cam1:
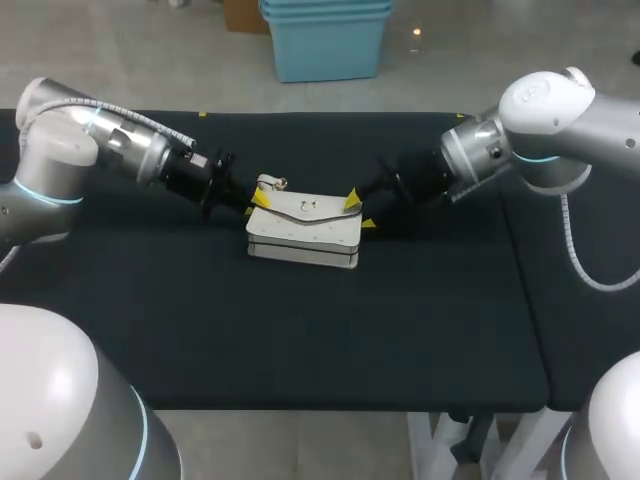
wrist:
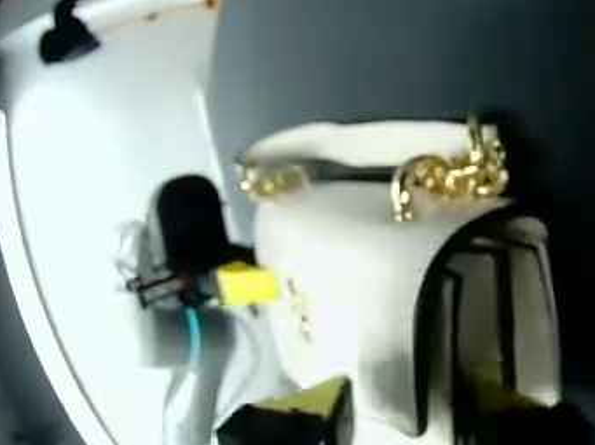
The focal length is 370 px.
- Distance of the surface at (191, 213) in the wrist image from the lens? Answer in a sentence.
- Relative to the camera, the surface at (191, 213) in the wrist image sits at a depth of 0.334 m.
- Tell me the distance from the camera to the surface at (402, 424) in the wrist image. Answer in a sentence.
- The z-distance from the camera to the surface at (402, 424) in the wrist image is 0.088 m.
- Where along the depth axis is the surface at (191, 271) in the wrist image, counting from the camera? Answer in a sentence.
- From the lens, the surface at (191, 271) in the wrist image is about 0.309 m away.
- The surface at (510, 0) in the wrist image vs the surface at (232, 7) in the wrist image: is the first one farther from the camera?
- no
